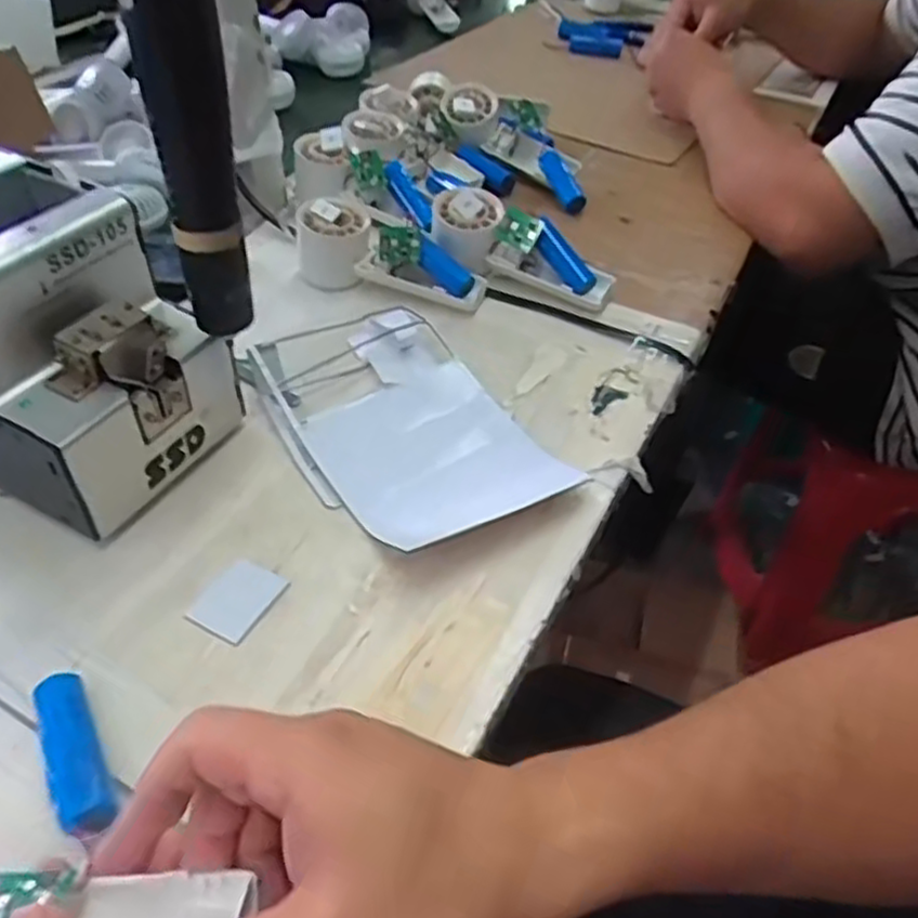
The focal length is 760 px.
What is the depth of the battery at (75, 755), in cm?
34.2
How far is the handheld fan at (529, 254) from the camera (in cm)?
61.9
